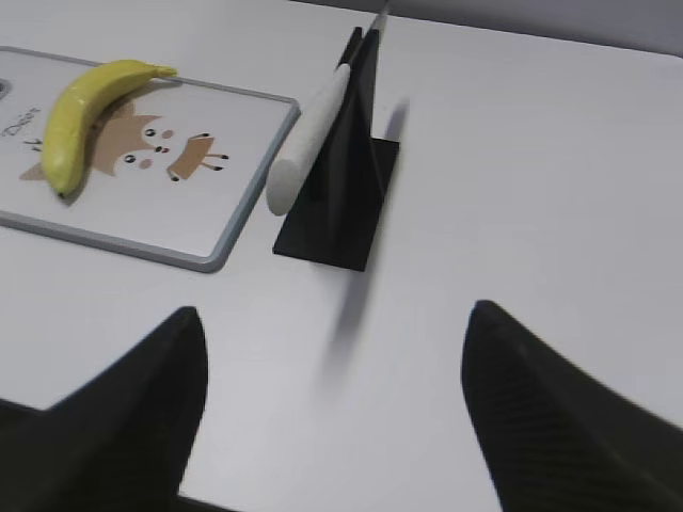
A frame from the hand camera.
### Checking: how far is point x=448, y=157 from my camera right now? Tell me briefly.
About 50 cm.

### Point x=448, y=157 to point x=197, y=155, how far? Tell me briefly.
Straight line: 24 cm.

### Out of point x=38, y=253 and point x=61, y=436, which is closer in? Answer in a sentence.
Point x=61, y=436 is closer.

### Point x=371, y=106 — depth? Tell me briefly.
Roughly 47 cm.

### Give me the range from the camera to point x=531, y=330. Tell me briefly.
Roughly 39 cm from the viewpoint.

### Quick check: how far is point x=61, y=436 from point x=187, y=200? Tell me briefly.
Just about 40 cm.

